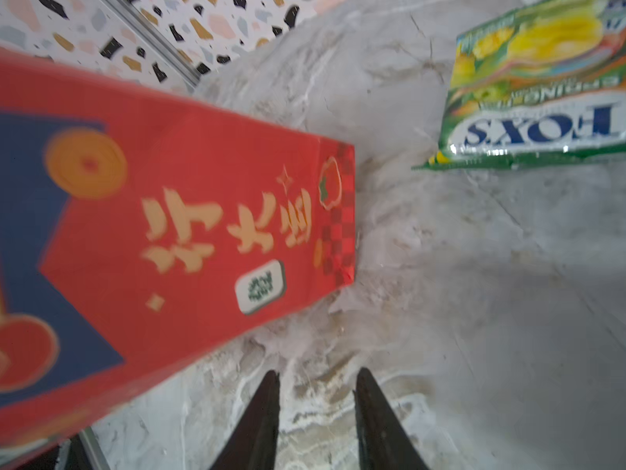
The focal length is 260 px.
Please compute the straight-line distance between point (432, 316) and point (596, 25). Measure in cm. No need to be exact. roughly 21 centimeters
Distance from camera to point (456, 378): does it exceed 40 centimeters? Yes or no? no
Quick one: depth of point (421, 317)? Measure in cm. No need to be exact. Roughly 19 centimeters from the viewpoint.
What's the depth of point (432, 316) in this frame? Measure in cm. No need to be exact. It's roughly 19 centimeters from the lens.
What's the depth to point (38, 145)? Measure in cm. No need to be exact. It's about 8 centimeters away.
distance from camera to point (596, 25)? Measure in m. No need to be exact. Close to 0.17 meters.
